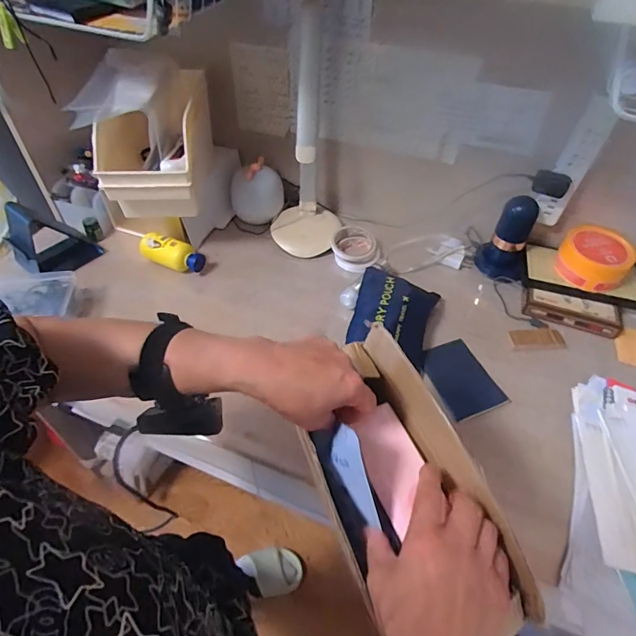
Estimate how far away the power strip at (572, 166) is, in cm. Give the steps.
Edge pixels: (609, 103), (537, 222)
Actual span ≈ 23.0 cm
Apparent span = √((609 − 537)² + (222 − 103)²) = 139 px
Focal length ≈ 420 px
Depth = focal length × actual span ÷ apparent span = 420 × 23.0 ÷ 139 = 69.5 cm
